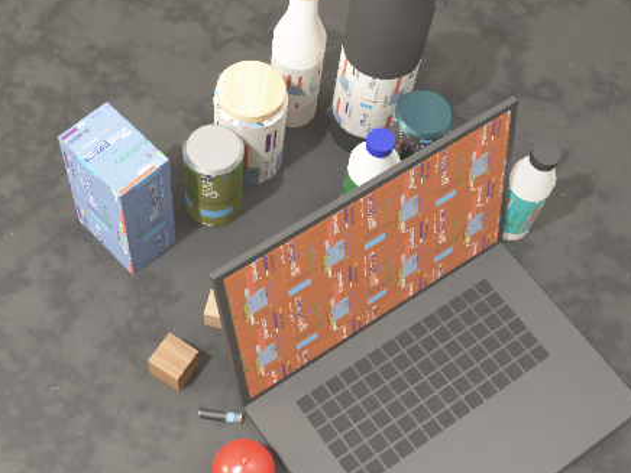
(1) So how far away from us is the can at pixel x=213, y=174 in this picture? (Unit: centimeters)
Solution: 104.7 centimetres
(2) what is distance between the can at pixel x=213, y=174 and the bottle at pixel x=300, y=48
(Unit: centimeters)
Solution: 17.6 centimetres
(3) Depth to the point at x=583, y=401, please. (Unit: centimeters)
Solution: 107.9 centimetres
(4) How far are the point at x=136, y=250 and the laptop at pixel x=414, y=358 from each other? (Unit: centimeters)
Solution: 32.4 centimetres
(5) Where along the depth axis is the laptop at pixel x=414, y=358, counting from the camera? (Unit: centimeters)
Solution: 108.4 centimetres
(6) How far off is the bottle at pixel x=300, y=48 from whoever took this picture? (Unit: centimeters)
Solution: 109.8 centimetres
(7) is the camera less than 200 centimetres away from the point at x=136, y=250
Write 1 for yes and 0 for no.
Solution: 1
(8) the camera and the point at x=99, y=198 less than 69 centimetres apart? Write 1 for yes and 0 for no.
Solution: 0
